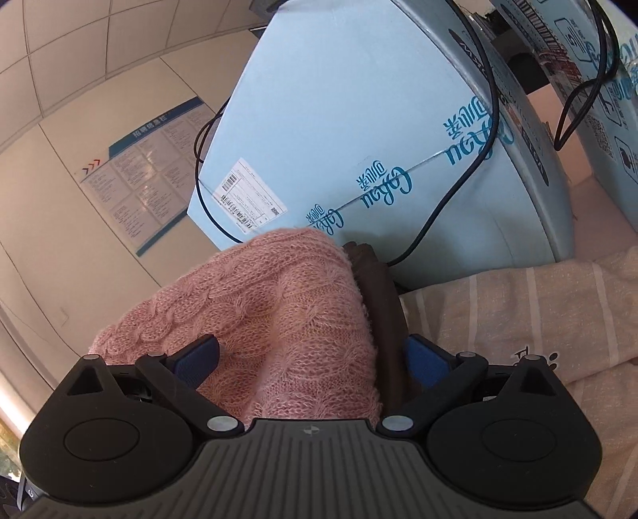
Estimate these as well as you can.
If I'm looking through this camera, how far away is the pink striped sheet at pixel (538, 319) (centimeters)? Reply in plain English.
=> The pink striped sheet at pixel (538, 319) sits 13.0 cm from the camera.
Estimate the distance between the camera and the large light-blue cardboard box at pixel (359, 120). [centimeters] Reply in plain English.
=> In camera coordinates, the large light-blue cardboard box at pixel (359, 120) has a depth of 17.1 cm.
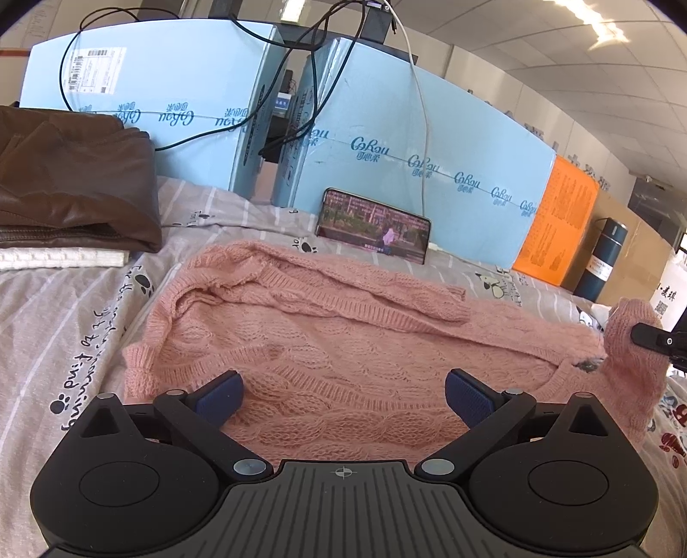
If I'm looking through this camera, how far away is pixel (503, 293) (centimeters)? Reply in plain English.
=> Pixel (503, 293) sits 40.1 cm from the camera.
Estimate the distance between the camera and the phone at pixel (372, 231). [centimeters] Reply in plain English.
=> In camera coordinates, the phone at pixel (372, 231) has a depth of 41.3 cm.
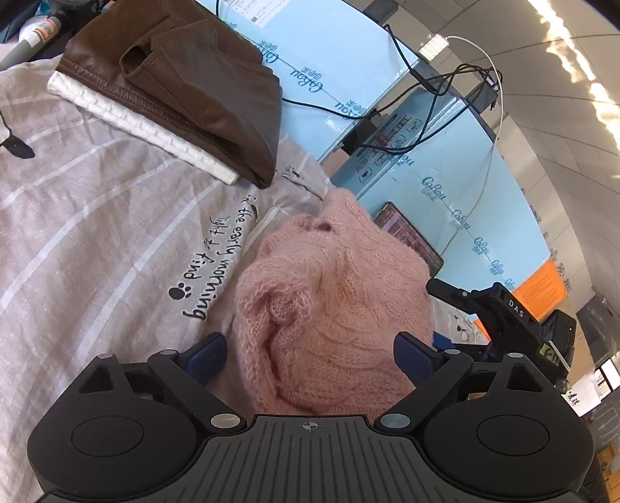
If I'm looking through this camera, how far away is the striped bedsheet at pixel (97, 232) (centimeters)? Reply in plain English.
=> The striped bedsheet at pixel (97, 232) sits 12.3 cm from the camera.
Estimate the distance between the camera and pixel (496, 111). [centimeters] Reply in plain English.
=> In camera coordinates, pixel (496, 111) has a depth of 305.8 cm.
